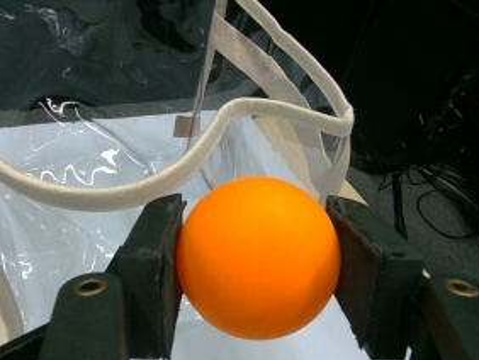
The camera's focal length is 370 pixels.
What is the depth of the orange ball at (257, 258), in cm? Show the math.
Physical size ≈ 4.0 cm
Opposite edges: (201, 315), (315, 201)
Size in pixels = √((315 - 201)² + (315 - 201)²) = 161 px
Depth = focal length × physical size / size in pixels = 370 × 4.0 / 161 = 9.2 cm
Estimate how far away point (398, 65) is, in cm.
133.1
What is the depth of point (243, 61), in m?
0.310
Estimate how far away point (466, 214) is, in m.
1.547
